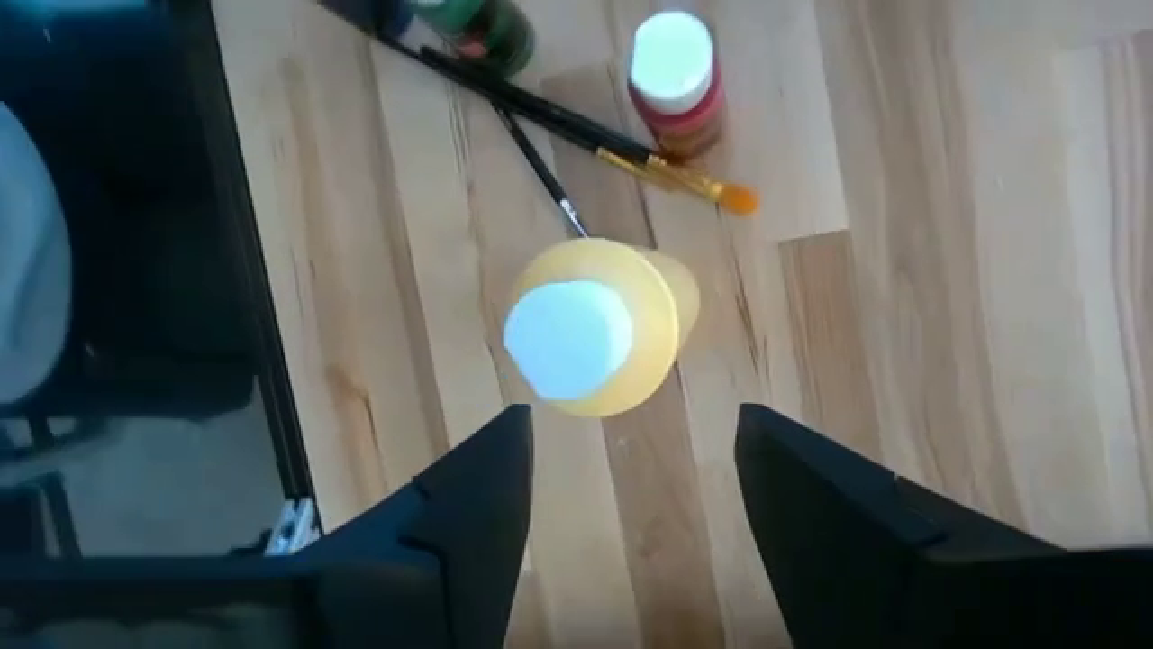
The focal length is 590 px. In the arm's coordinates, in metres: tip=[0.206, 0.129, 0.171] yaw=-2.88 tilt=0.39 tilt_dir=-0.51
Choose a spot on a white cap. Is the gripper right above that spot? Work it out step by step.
White cap: at (595, 334)
Going straight down, the gripper lands at: (719, 332)
Gap right in the image ≈ -0.016 m
Gap up in the image ≈ 0.015 m
Image right, in the arm's axes = (cos(yaw), sin(yaw)) = (cos(-2.88), sin(-2.88)) = (-0.966, -0.259)
Image up, in the arm's axes = (-sin(yaw), cos(yaw)) = (0.259, -0.966)
Move = gap right * image right + gap up * image up = -0.016 * (-0.966, -0.259) + 0.015 * (0.259, -0.966) = (0.019, -0.010) m
Goal = tip + move = (0.206, 0.129) + (0.019, -0.010) = (0.225, 0.119) m
Length of the move = sqrt(0.019^2 + (-0.010)^2) = 0.021 m
Lined up (within 0.02 m)? 0.021 >= 0.02, so no
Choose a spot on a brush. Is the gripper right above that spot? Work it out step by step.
Brush: at (595, 136)
Going straight down, the gripper lands at: (719, 332)
Gap right in the image ≈ -0.060 m
Gap up in the image ≈ 0.096 m
Image right, in the arm's axes = (cos(yaw), sin(yaw)) = (cos(-2.88), sin(-2.88)) = (-0.966, -0.259)
Image up, in the arm's axes = (-sin(yaw), cos(yaw)) = (0.259, -0.966)
Move = gap right * image right + gap up * image up = -0.060 * (-0.966, -0.259) + 0.096 * (0.259, -0.966) = (0.083, -0.077) m
Goal = tip + move = (0.206, 0.129) + (0.083, -0.077) = (0.289, 0.052) m
Length of the move = sqrt(0.083^2 + (-0.077)^2) = 0.113 m
Lined up (within 0.02 m)? 0.113 >= 0.02, so no
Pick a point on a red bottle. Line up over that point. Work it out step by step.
Red bottle: at (676, 82)
Going straight down, the gripper lands at: (719, 332)
Gap right in the image ≈ -0.008 m
Gap up in the image ≈ 0.090 m
Image right, in the arm's axes = (cos(yaw), sin(yaw)) = (cos(-2.88), sin(-2.88)) = (-0.966, -0.259)
Image up, in the arm's axes = (-sin(yaw), cos(yaw)) = (0.259, -0.966)
Move = gap right * image right + gap up * image up = -0.008 * (-0.966, -0.259) + 0.090 * (0.259, -0.966) = (0.031, -0.085) m
Goal = tip + move = (0.206, 0.129) + (0.031, -0.085) = (0.237, 0.044) m
Length of the move = sqrt(0.031^2 + (-0.085)^2) = 0.090 m
Lined up already (within 0.02 m)? 0.090 >= 0.02, so no
